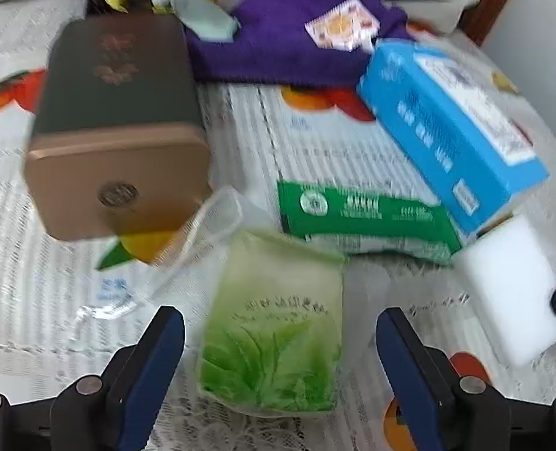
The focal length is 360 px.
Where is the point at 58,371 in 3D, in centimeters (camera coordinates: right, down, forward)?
(-9.3, 6.3, 12.5)

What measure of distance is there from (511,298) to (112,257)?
0.22 meters

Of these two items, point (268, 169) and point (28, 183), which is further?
point (268, 169)

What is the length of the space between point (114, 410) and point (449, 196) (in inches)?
9.60

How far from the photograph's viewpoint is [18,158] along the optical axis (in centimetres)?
17.5

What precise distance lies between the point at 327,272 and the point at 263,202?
0.227 feet

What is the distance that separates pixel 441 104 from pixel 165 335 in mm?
223

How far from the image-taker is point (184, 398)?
0.447 feet

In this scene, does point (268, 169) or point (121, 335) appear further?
point (268, 169)

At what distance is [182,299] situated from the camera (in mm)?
161

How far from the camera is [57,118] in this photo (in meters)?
0.12

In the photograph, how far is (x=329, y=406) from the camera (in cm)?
12.8

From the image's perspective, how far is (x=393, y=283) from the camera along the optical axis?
197 mm

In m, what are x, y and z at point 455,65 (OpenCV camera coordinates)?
(0.157, -0.141, 0.270)

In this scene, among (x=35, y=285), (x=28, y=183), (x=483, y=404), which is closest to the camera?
(x=483, y=404)

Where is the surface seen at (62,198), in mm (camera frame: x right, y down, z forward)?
(-92, -11, 136)

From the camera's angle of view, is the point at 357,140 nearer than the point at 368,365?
No

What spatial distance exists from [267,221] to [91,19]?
6.42 inches

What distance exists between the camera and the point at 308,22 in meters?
0.36

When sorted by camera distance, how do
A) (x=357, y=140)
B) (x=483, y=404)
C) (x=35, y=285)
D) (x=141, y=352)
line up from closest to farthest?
(x=483, y=404) < (x=141, y=352) < (x=35, y=285) < (x=357, y=140)

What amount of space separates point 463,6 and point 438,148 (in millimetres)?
431

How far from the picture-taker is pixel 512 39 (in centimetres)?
58.1

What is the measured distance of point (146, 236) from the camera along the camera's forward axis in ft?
0.57
